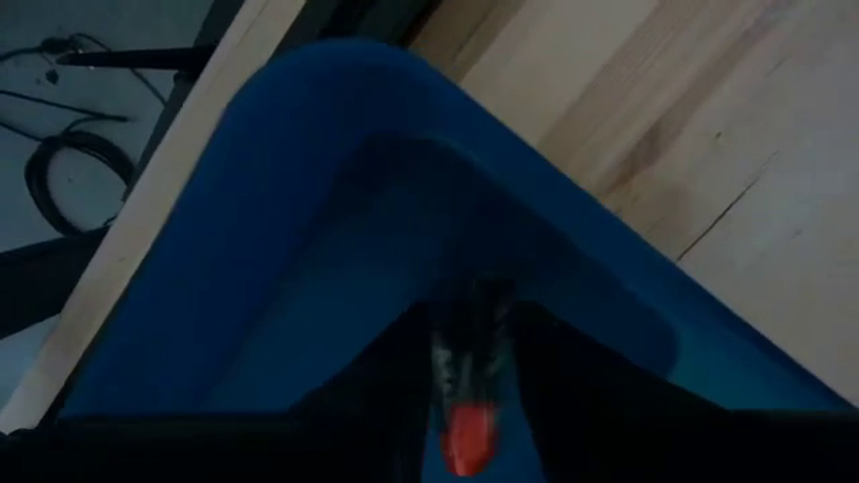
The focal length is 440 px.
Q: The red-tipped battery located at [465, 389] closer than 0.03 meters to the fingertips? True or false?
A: True.
